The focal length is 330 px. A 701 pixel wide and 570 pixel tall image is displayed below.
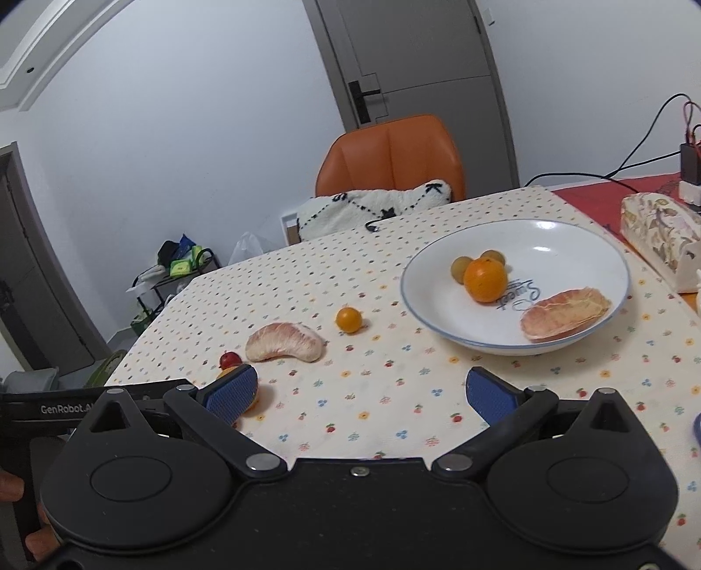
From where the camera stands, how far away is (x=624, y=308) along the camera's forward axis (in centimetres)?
21.8

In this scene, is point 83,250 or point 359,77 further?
point 83,250

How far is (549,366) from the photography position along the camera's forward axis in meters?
0.207

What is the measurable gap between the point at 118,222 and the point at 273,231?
122.5cm

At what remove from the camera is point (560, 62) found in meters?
0.818

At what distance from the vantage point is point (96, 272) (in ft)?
6.691

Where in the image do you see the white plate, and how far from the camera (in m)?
[578, 246], 0.274 m

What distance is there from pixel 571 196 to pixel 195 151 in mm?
1908

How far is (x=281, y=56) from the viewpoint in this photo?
139.3 centimetres

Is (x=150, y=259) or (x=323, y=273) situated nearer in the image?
(x=323, y=273)

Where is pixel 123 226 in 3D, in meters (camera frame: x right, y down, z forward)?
(-1.682, -0.451, 1.855)

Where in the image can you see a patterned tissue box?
(662,235)

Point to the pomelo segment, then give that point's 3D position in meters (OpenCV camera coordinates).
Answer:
[285,342], at (-0.073, 0.051, 0.311)

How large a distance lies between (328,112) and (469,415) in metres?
1.720

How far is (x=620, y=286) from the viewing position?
7.75 inches

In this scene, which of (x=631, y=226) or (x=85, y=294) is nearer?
(x=631, y=226)

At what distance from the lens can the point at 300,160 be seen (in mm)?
1689

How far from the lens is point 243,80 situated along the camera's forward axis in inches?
57.16

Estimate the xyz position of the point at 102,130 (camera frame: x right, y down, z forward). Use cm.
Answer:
(-175.9, -108.5, 151.2)

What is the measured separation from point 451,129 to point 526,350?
1694 millimetres
